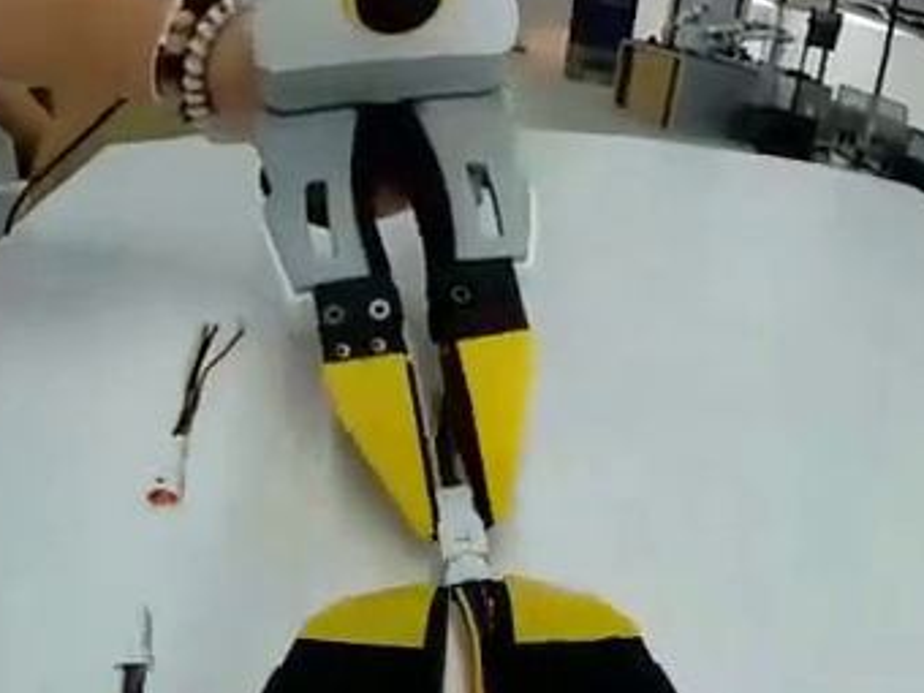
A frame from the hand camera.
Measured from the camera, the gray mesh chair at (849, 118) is 3.701 meters away.
